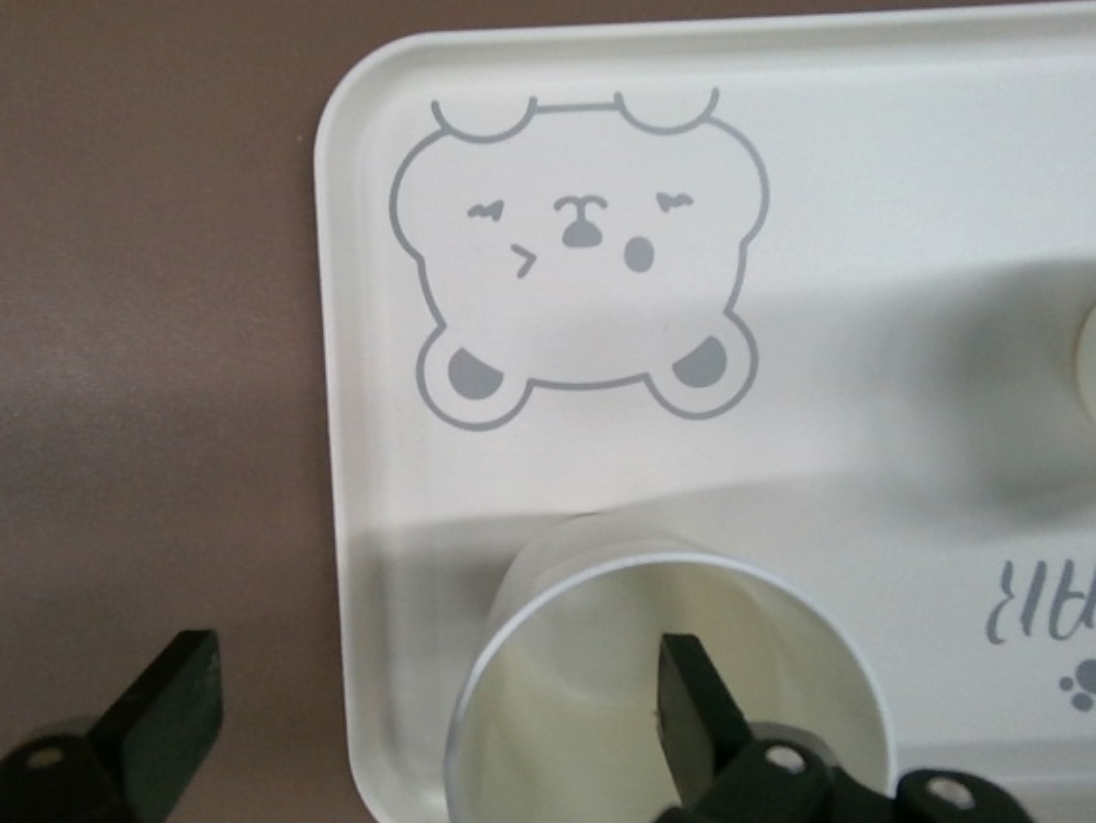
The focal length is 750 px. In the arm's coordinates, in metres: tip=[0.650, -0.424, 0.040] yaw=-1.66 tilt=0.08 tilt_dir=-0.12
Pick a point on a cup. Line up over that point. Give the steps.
Cup: at (553, 758)
Spot straight below the gripper: (448, 613)
Error right in the picture: about 0.027 m
Error up in the picture: about -0.031 m
Picture right, in the arm's axes = (cos(yaw), sin(yaw)) = (cos(-1.66), sin(-1.66)) = (-0.089, -0.996)
Picture up, in the arm's axes = (-sin(yaw), cos(yaw)) = (0.996, -0.089)
Move = error right * picture right + error up * picture up = 0.027 * (-0.089, -0.996) + (-0.031) * (0.996, -0.089) = (-0.033, -0.024) m
Target = tip + move = (0.650, -0.424) + (-0.033, -0.024) = (0.617, -0.448) m
Distance to move = sqrt((-0.033)^2 + (-0.024)^2) = 0.041 m
Lined up before the move (within 0.02 m)? 0.041 >= 0.02, so no
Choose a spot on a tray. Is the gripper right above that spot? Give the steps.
Tray: at (742, 286)
Spot straight below the gripper: (448, 613)
Error right in the picture: about 0.083 m
Error up in the picture: about 0.090 m
Picture right, in the arm's axes = (cos(yaw), sin(yaw)) = (cos(-1.66), sin(-1.66)) = (-0.089, -0.996)
Picture up, in the arm's axes = (-sin(yaw), cos(yaw)) = (0.996, -0.089)
Move = error right * picture right + error up * picture up = 0.083 * (-0.089, -0.996) + 0.090 * (0.996, -0.089) = (0.082, -0.091) m
Target = tip + move = (0.650, -0.424) + (0.082, -0.091) = (0.732, -0.515) m
Distance to move = sqrt(0.082^2 + (-0.091)^2) = 0.122 m
Lined up (within 0.02 m)? 0.122 >= 0.02, so no
